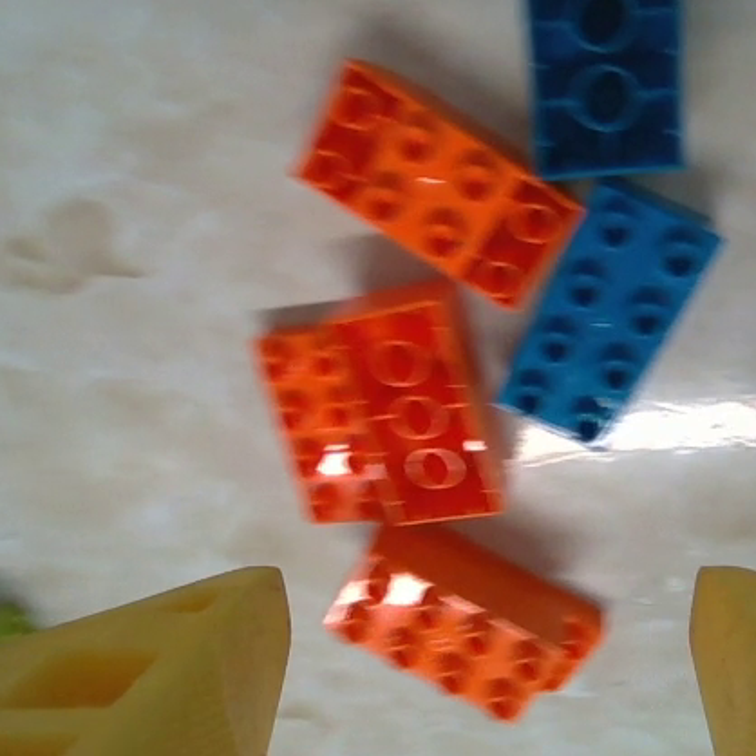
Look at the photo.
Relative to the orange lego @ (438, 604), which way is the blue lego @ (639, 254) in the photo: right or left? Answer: right
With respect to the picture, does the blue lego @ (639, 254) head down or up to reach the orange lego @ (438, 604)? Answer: down
